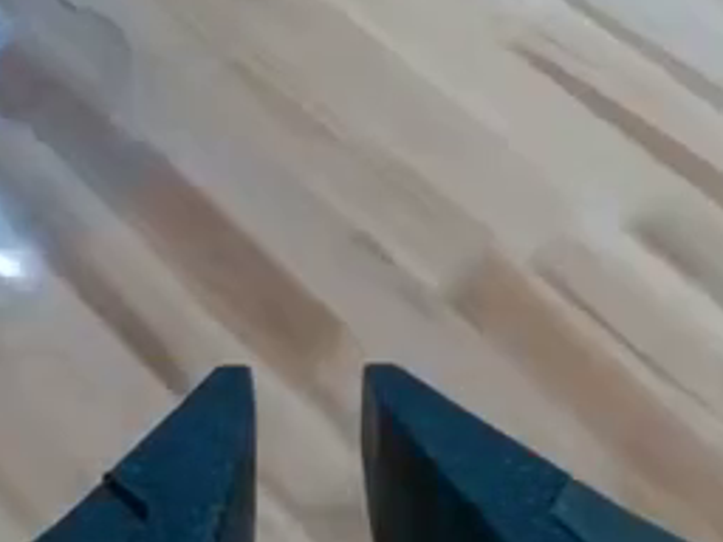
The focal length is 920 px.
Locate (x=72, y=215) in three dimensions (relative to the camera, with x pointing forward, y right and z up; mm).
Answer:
(495, -162, 31)

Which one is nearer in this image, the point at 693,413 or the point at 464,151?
the point at 693,413

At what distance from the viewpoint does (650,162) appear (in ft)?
1.657

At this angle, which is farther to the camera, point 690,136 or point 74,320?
point 690,136

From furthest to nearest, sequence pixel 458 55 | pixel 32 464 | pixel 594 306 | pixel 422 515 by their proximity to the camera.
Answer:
pixel 458 55 → pixel 594 306 → pixel 32 464 → pixel 422 515

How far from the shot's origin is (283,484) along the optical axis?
452 mm

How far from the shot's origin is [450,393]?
18.38 inches

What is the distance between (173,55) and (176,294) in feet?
0.486

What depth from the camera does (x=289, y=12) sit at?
1.757 ft

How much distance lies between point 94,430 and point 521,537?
0.421m

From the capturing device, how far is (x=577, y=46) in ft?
1.728

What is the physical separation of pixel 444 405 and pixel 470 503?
0.073 ft

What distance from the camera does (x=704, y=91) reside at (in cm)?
51.7

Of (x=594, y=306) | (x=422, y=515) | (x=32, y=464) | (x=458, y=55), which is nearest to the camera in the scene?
(x=422, y=515)

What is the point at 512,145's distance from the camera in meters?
0.508

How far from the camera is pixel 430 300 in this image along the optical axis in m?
0.482

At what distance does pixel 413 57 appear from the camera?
52.5 centimetres

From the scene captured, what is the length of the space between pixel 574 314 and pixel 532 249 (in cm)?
3.9

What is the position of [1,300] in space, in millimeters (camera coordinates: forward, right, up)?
(479, -197, -17)

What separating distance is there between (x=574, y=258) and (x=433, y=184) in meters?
0.081

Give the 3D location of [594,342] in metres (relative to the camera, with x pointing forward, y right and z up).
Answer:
(0.476, 0.113, -0.035)

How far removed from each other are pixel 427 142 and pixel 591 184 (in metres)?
0.088
